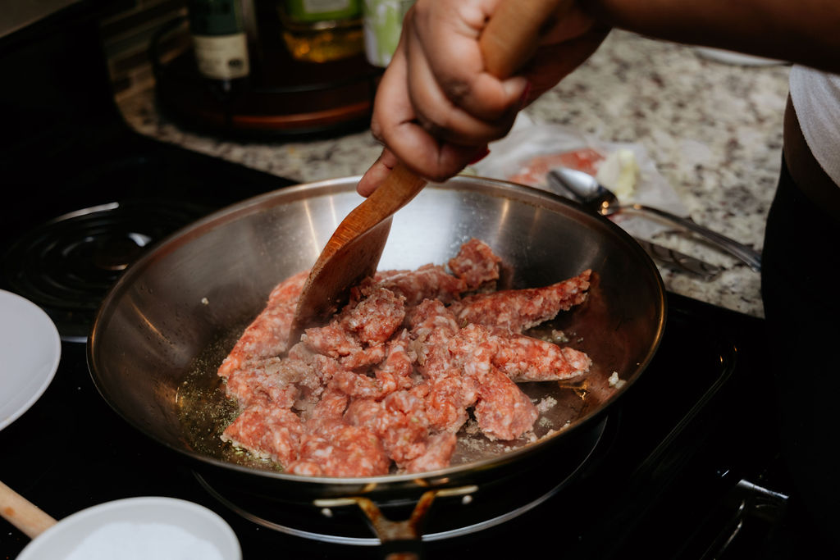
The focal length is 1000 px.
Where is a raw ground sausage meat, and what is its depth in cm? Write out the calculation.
Location: (397, 368)
Endpoints: (225, 428), (584, 300)
Size in the image = sqrt((584 - 225)^2 + (428 - 300)^2) = 381 px
Physical size ≈ 19.5 cm
Depth = focal length * physical size / size in the image = 1000 * 19.5 / 381 = 51.2 cm
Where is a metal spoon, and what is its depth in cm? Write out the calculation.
Location: (611, 207)
Endpoints: (548, 174), (760, 257)
Size in the image = sqrt((760 - 548)^2 + (257 - 174)^2) = 228 px
Physical size ≈ 15.1 cm
Depth = focal length * physical size / size in the image = 1000 * 15.1 / 228 = 66.2 cm
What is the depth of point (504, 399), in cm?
48.5
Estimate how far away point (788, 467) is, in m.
0.49
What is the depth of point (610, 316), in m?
0.54
